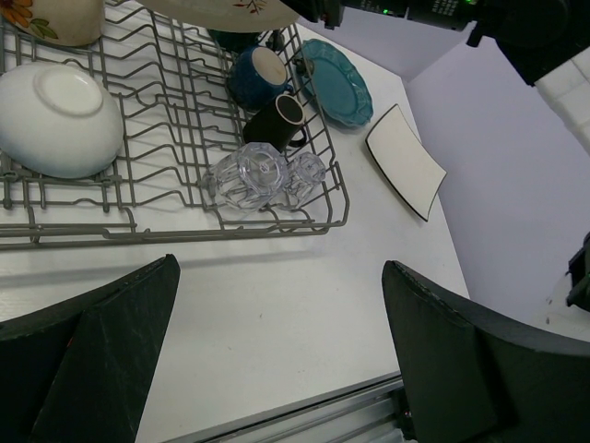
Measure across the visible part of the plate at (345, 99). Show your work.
Actual size ≈ 19.8 cm
Edges: (319, 41), (357, 126)
Size in the image = √((357 − 319)² + (126 − 41)²) = 93 px
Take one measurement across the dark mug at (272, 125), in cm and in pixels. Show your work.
Actual size ≈ 9.6 cm
Edges: (242, 133), (305, 117)
Size in the image = √((305 − 242)² + (133 − 117)²) = 65 px
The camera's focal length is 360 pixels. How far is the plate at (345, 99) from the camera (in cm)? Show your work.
Distance = focal length × actual size / size in the image = 360 × 19.8 / 93 = 76.6 cm
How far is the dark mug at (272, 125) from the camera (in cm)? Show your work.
Distance = focal length × actual size / size in the image = 360 × 9.6 / 65 = 53.2 cm
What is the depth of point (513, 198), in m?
0.783
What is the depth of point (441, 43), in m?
0.892
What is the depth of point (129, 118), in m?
0.444
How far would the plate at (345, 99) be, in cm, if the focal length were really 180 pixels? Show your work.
Distance = focal length × actual size / size in the image = 180 × 19.8 / 93 = 38.3 cm
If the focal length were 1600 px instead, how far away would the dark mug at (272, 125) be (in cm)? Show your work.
Distance = focal length × actual size / size in the image = 1600 × 9.6 / 65 = 236.3 cm
